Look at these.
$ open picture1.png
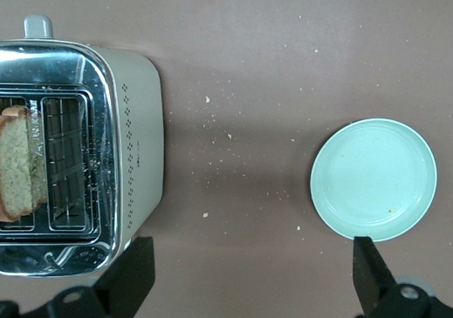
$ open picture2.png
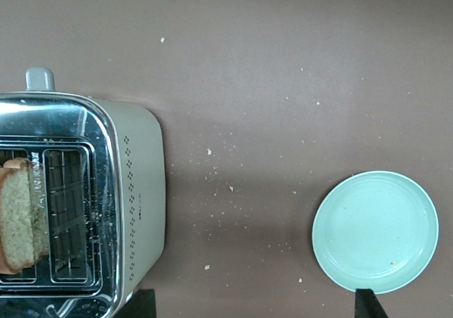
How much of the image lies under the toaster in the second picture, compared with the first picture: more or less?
less

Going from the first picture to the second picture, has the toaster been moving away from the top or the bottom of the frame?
the top

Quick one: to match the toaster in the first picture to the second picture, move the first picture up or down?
down

